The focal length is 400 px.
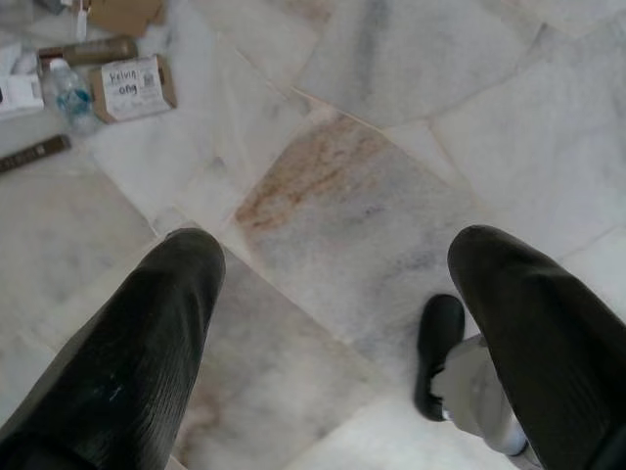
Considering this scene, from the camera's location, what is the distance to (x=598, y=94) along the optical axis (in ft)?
2.180

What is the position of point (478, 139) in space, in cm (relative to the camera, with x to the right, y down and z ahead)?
(27.0, -16.1, 66.1)

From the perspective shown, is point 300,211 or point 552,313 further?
point 300,211

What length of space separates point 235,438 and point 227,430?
0.059ft

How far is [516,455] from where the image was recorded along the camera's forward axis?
0.314 metres

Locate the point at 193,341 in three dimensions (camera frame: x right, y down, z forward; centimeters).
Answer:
(-2.4, 2.1, 7.9)

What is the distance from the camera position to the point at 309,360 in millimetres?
643

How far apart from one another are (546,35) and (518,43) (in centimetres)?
4.9

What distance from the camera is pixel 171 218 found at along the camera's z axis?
0.679 meters

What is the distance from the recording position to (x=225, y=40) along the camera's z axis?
69.7 centimetres

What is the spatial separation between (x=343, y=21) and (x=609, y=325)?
741 mm

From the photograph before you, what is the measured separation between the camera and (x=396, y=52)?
683 mm

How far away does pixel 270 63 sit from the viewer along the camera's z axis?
690mm

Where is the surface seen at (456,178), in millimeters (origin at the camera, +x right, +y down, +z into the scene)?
(230, -95, 655)

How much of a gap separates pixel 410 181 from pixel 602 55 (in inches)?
15.57

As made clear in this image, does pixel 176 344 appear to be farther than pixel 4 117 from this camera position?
No

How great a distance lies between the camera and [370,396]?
2.073 feet

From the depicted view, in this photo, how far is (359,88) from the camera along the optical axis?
26.73 inches

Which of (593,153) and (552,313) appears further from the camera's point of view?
(593,153)

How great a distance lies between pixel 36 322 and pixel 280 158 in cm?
50.5

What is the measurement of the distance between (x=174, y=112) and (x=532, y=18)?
63.9cm
